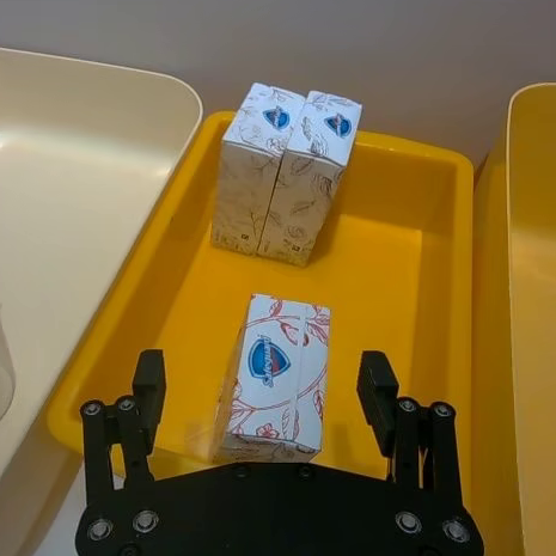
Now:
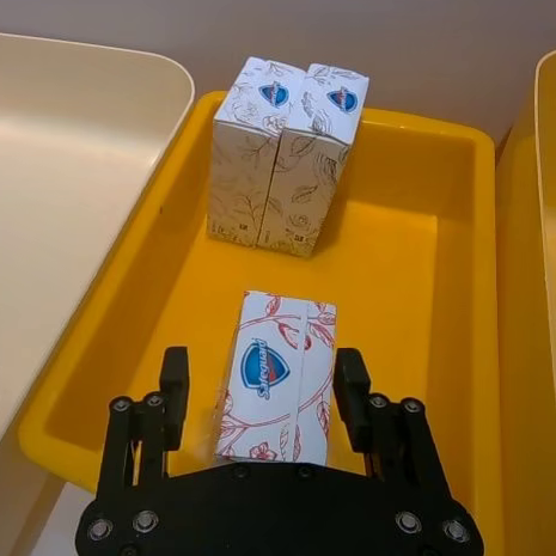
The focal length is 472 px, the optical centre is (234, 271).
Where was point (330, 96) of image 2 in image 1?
[327, 121]
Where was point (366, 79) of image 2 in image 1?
[359, 106]
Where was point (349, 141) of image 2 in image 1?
[344, 163]
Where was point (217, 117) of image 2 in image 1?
[225, 138]
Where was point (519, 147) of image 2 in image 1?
[494, 172]
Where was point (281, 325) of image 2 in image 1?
[283, 324]
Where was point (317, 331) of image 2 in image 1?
[314, 330]
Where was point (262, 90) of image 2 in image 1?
[266, 114]
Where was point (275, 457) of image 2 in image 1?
[278, 437]
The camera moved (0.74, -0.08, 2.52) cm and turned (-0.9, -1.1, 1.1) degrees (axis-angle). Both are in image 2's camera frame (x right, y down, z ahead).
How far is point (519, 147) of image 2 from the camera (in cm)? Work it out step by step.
Match in image 1: (494, 172)
Lens distortion: small
Without the rotation = (494, 172) rotated by (0.9, 1.1, -1.1) degrees = (505, 158)
Parallax in x = 505 − 519 = -14 px
Pixels from centre = 505 − 234 = 271 px
Depth = (focal length × move right − pixels from centre × move ahead) / parallax = (472 × 0.74 − 271 × 2.52) / (-14) = (349.28 − 682.92) / (-14) = -333.64 / (-14) = 23.8 cm
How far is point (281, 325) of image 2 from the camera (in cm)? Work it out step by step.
Match in image 1: (283, 324)
Lens distortion: small
Without the rotation = (283, 324) rotated by (0.9, 1.1, -1.1) degrees = (293, 316)
Parallax in x = 293 − 281 = 12 px
Pixels from centre = 293 − 234 = 59 px
Depth = (focal length × move right − pixels from centre × move ahead) / parallax = (472 × 0.74 − 59 × 2.52) / 12 = (349.28 − 148.68) / 12 = 200.6 / 12 = 16.7 cm
